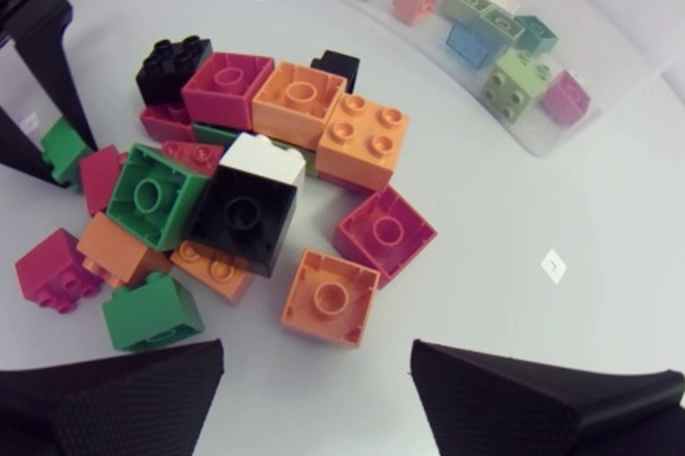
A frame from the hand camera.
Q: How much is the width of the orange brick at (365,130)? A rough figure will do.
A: 30 mm
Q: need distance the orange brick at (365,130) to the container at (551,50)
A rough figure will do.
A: 113 mm
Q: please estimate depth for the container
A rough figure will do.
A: 136 mm
